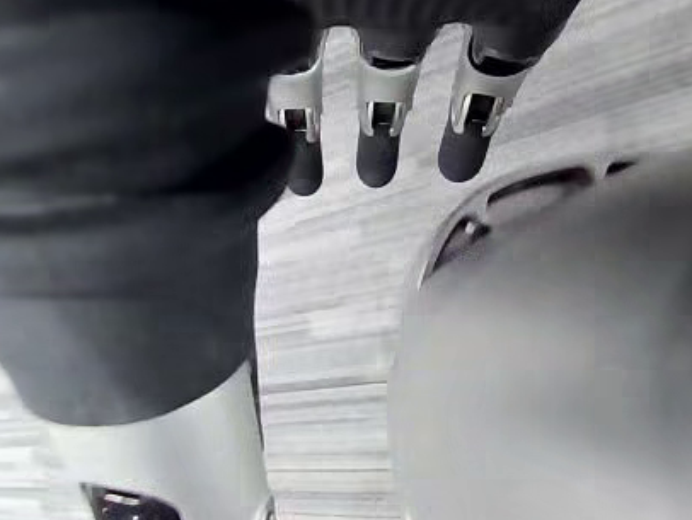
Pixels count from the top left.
Pixel <668, 234> or pixel <541, 379>: which one is nearer the camera? Answer in JSON. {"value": "pixel <668, 234>"}
Pixel <655, 104> or pixel <377, 312>: which one is nearer the camera? Answer in JSON. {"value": "pixel <655, 104>"}
Pixel <522, 468> or pixel <367, 271>: which one is nearer the camera? Answer in JSON. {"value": "pixel <522, 468>"}
Checking: how far is pixel <295, 350> from my camera right now? (Unit: metres) A rough figure will do. Answer in JSON. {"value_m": 0.75}
How far apart, point to point, are pixel <377, 312> and pixel <655, 104>? (Unit: metres) A rough figure will do. Answer in JSON. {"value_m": 0.39}
Checking: how far is pixel <668, 234> from pixel <541, 379>? (Unit: metres) A rough figure will do. Answer in JSON. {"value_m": 0.05}
